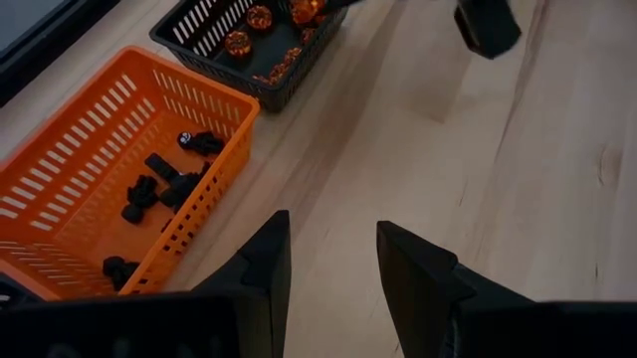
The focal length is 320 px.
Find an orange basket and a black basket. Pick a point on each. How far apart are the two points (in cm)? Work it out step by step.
Orange basket: pixel (146, 100), depth ≈ 25.4 cm
Black basket: pixel (193, 28), depth ≈ 26.5 cm
Gap across the image ≈ 7.1 cm
Depth gap = 26.5 − 25.4 = 1.1 cm
Total distance = √(gap across the image² + depth gap²) = √(7.1² + 1.1²) = 7.2 cm
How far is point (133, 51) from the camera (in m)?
0.22
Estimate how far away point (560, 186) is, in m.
0.25
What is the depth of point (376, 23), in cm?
32.1
